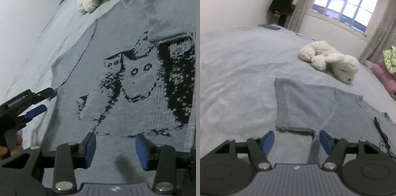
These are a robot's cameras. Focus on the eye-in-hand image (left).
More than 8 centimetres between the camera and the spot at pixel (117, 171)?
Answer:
yes
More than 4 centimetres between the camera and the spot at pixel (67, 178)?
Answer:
yes
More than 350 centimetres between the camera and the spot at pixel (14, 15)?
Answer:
no
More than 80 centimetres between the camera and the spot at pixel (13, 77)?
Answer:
yes
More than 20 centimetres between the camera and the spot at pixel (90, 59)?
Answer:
yes
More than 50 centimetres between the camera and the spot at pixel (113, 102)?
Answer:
no
